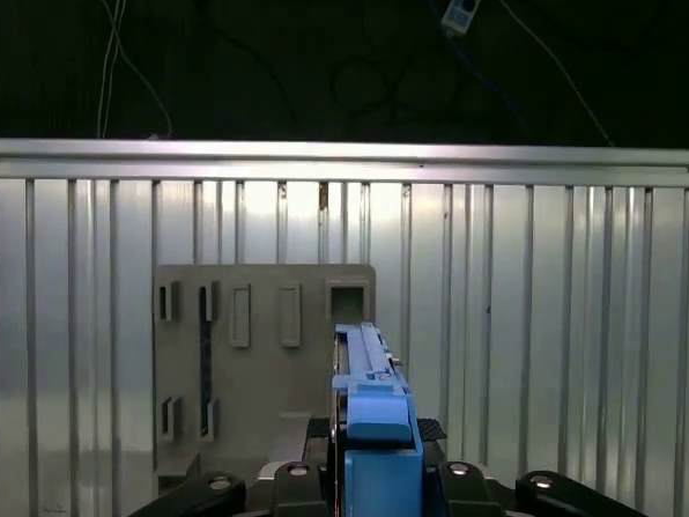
Tell me the distance between point (450,352) and the ribbed table at (552,329). [cm] A rough figure will do. Don't use digits. Answer: Ten centimetres
Tell me the distance between the grey fixture at (264,375) and point (252,233). [cm] A rough figure will do. Don't use digits. Answer: Fourteen centimetres
Tell me the distance between point (538,357) and point (1,43). [cm] A rough figure will do. Don't use digits. Answer: One hundred fifty-one centimetres
Tell me the distance between point (442,338) and point (560,78). [cm] A rough figure will do. Don't use digits. Answer: One hundred twelve centimetres
What depth would a depth sensor at the camera report for the grey fixture at (264,375) in cm? A rough figure will do. Don't use digits. Answer: Forty-three centimetres
